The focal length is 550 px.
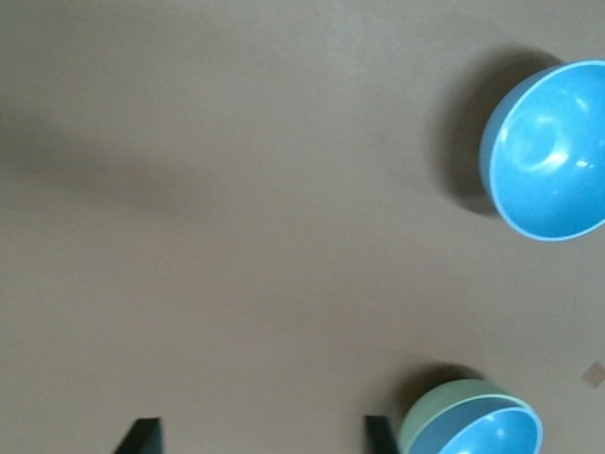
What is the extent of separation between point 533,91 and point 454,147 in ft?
0.24

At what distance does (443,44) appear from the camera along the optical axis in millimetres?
405

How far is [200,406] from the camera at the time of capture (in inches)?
18.88

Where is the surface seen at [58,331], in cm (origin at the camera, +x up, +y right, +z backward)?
(-8.2, -19.1, -42.5)

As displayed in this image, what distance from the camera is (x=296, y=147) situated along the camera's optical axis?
1.345 ft

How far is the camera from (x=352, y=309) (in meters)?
0.47

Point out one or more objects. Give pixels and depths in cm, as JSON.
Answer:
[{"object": "green bowl", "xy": [431, 408], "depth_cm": 47.9}]

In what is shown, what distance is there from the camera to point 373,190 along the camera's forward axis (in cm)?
43.7

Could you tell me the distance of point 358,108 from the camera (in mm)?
409

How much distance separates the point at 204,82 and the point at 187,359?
0.23 meters

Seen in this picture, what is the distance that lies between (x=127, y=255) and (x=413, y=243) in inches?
9.11

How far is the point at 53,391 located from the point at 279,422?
19.9cm

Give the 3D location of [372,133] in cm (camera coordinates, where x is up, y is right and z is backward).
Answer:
(7.1, 5.3, -41.9)

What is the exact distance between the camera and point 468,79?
0.42m

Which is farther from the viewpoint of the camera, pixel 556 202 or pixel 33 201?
pixel 556 202

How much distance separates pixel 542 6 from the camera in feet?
1.35

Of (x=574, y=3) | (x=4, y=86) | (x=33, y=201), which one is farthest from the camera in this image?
(x=574, y=3)

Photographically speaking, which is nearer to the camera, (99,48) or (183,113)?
(99,48)
